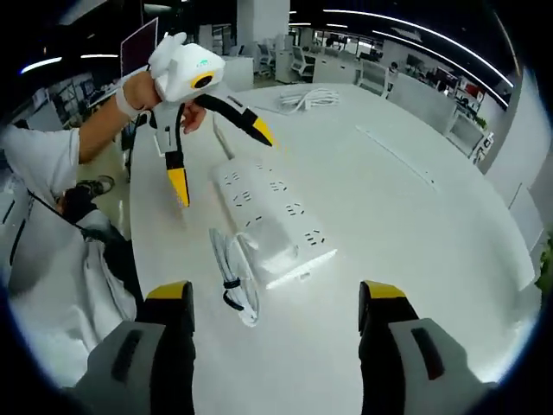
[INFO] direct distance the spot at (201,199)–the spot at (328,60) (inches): 120.7
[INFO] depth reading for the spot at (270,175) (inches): 10.4
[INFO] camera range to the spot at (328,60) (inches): 82.8
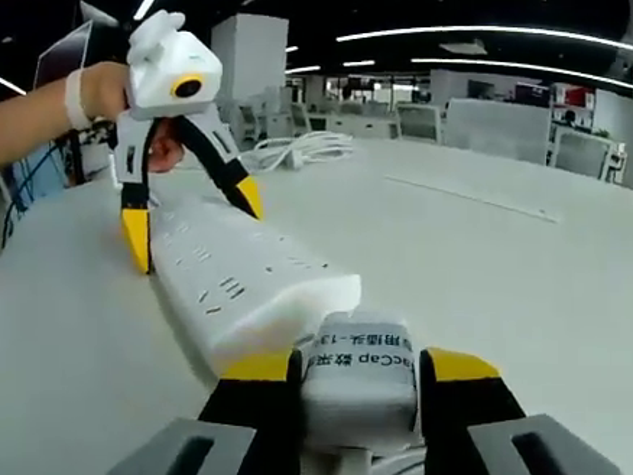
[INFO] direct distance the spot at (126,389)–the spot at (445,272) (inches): 8.5
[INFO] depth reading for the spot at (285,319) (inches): 5.4
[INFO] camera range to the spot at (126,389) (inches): 4.4
